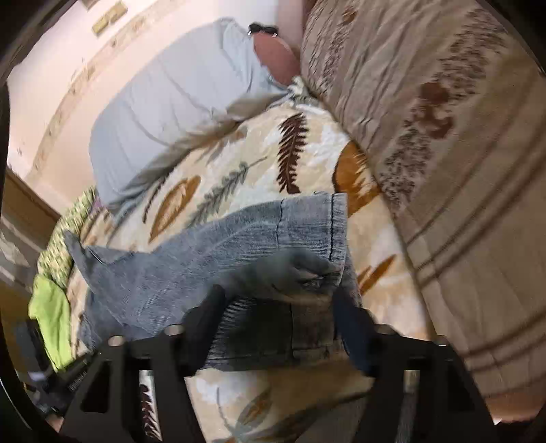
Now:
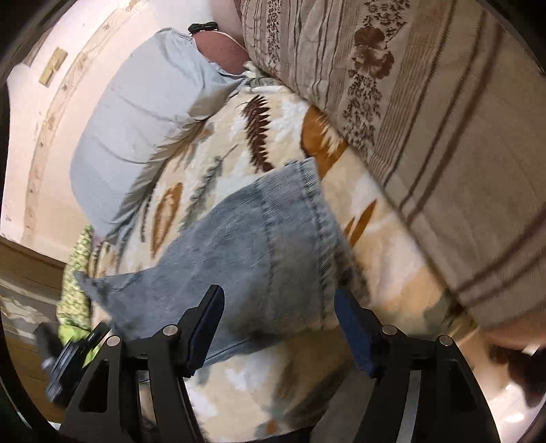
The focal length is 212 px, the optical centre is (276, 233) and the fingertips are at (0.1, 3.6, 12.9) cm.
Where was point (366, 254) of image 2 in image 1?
[372, 305]
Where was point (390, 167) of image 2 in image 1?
[419, 227]
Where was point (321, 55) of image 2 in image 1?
[379, 94]
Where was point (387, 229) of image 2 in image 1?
[399, 286]
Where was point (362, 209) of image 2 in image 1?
[379, 260]
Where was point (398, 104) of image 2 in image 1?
[445, 169]
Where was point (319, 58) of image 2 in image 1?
[376, 97]
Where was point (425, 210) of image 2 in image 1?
[441, 278]
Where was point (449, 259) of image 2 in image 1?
[451, 330]
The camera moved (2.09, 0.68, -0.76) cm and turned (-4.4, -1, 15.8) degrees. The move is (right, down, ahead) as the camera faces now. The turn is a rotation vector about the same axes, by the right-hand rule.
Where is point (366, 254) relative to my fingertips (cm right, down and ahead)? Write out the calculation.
Match in image 1: (372, 305)
Lens distortion: too large to triangulate
Depth by eye ≈ 17.5 cm
Right of the camera ≈ 8.0 cm
Down from the camera ≈ 1.9 cm
Offset = (right, down, depth) - fingertips = (8.0, 1.9, 17.5) - (0.1, 3.6, 12.9) = (7.9, -1.7, 4.6) cm
If I closed now, would that point be between the fingertips? no
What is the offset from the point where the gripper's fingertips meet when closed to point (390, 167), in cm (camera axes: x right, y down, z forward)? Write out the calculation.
Match in image 1: (419, 227)
Lens distortion: too large to triangulate
Depth by eye ≈ 15.7 cm
Right of the camera ≈ 9.9 cm
Down from the camera ≈ -5.7 cm
Offset = (right, down, depth) - fingertips = (9.9, -5.7, 15.7) - (0.1, 3.6, 12.9) = (9.8, -9.3, 2.8) cm
If I closed now, would that point be between the fingertips? no
